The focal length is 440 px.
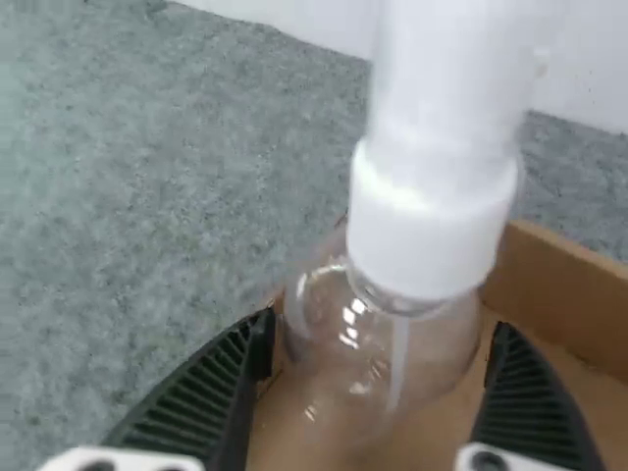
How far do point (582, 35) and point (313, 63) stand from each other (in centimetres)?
20.2

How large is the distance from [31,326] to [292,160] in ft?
0.624

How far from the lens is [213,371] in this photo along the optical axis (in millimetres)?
100

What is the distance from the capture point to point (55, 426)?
21.4 centimetres

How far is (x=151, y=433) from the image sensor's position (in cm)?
8.2

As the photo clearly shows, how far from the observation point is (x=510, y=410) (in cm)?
8.7

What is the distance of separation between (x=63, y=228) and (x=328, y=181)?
179mm

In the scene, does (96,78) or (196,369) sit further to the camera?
(96,78)

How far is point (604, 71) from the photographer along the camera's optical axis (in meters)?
0.315

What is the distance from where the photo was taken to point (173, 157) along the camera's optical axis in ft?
1.069

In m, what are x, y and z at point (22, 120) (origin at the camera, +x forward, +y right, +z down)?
(0.354, -0.241, -0.093)

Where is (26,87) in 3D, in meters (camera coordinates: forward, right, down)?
(0.376, -0.253, -0.127)

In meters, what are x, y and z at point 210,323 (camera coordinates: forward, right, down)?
(0.253, -0.064, 0.050)

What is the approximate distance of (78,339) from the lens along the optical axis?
0.243 meters

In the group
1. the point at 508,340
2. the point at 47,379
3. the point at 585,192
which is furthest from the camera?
the point at 585,192

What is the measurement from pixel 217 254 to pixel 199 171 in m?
0.072

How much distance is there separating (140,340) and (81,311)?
41 millimetres

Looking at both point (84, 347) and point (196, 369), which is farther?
point (84, 347)

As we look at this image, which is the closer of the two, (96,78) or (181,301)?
(181,301)

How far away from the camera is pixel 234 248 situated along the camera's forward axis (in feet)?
0.926

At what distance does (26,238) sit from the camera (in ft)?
0.943

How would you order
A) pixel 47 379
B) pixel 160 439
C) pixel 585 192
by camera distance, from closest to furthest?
1. pixel 160 439
2. pixel 47 379
3. pixel 585 192

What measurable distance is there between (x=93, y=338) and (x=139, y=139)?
160 millimetres
